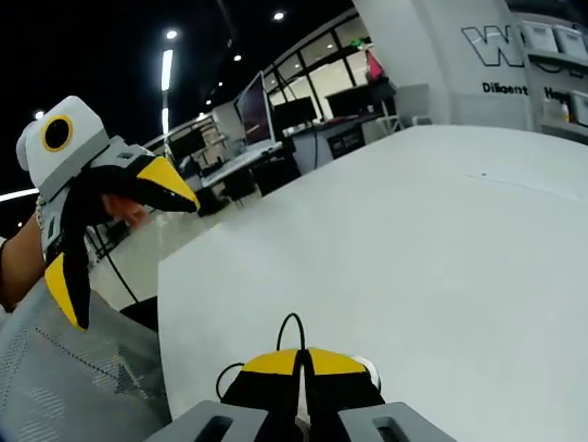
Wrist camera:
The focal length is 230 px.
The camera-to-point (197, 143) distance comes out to 304.3 centimeters.
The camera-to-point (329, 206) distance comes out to 42.0 centimeters.
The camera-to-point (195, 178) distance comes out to 325.1 centimeters.
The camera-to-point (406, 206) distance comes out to 32.6 centimeters.
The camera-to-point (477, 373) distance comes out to 9.5 centimeters.
